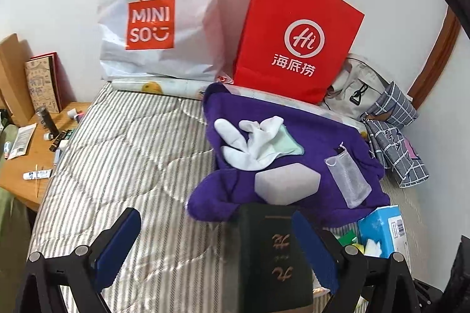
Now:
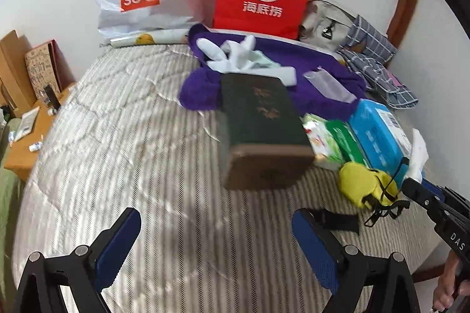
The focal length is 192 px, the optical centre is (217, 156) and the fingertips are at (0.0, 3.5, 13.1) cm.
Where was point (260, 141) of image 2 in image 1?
[265, 312]
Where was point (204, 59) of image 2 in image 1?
[221, 144]
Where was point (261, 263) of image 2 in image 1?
out of view
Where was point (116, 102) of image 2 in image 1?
[114, 190]
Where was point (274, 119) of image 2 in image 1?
[286, 280]
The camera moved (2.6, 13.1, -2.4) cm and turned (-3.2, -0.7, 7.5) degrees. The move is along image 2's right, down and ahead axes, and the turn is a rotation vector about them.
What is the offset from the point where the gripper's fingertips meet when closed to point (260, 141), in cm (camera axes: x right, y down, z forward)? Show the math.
Match in image 1: (265, 312)
Lens distortion: too large to triangulate
Depth by eye ≈ 15.2 cm
Right of the camera = (x − centre x) × depth ÷ focal length = (260 − 217) × 15.2 ÷ 192 = 3.4 cm
Down from the camera = (y − centre y) × depth ÷ focal length = (141 − 156) × 15.2 ÷ 192 = -1.2 cm
From the fingertips = (right, down, depth) − fingertips = (3.4, -1.2, 15.2) − (0.0, 3.5, 13.1) = (3.4, -4.7, 2.1) cm
Between the fingers? no
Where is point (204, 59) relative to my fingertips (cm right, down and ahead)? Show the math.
Match in image 1: (221, 144)
Lens distortion: too large to triangulate
Depth by eye ≈ 28.9 cm
Right of the camera ≈ -2.1 cm
Down from the camera ≈ -16.0 cm
From the fingertips = (right, down, depth) − fingertips = (-2.1, -16.0, 28.9) − (0.0, 3.5, 13.1) = (-2.1, -19.5, 15.8) cm
Between the fingers? no
